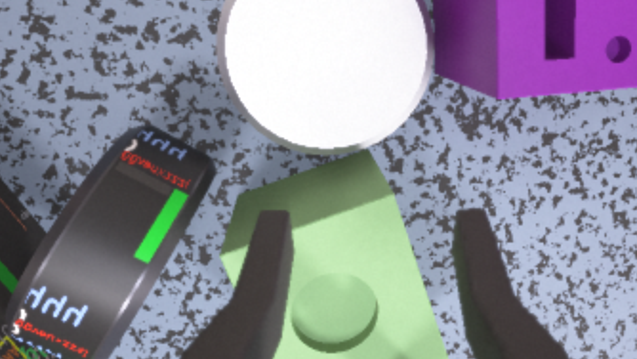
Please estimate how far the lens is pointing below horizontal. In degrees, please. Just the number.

73

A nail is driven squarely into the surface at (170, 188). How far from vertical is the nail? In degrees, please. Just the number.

57

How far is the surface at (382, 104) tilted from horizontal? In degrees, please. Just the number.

0

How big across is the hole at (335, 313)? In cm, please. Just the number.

3

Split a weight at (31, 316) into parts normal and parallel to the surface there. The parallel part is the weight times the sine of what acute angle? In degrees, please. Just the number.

19

